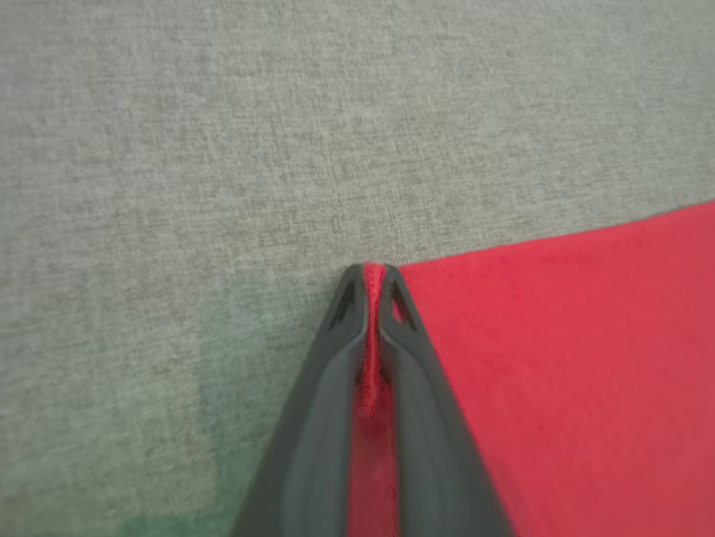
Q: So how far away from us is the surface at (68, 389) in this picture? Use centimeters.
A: Close to 7.6 cm.
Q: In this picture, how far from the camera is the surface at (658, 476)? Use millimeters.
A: I'd estimate 104 mm.
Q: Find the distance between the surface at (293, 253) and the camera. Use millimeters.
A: About 92 mm from the camera.
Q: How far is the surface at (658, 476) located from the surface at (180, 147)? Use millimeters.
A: Best guess: 162 mm.
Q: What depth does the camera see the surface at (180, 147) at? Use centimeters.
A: Its depth is about 9.1 cm.
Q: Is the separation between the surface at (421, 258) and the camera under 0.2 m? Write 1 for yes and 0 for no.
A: 1
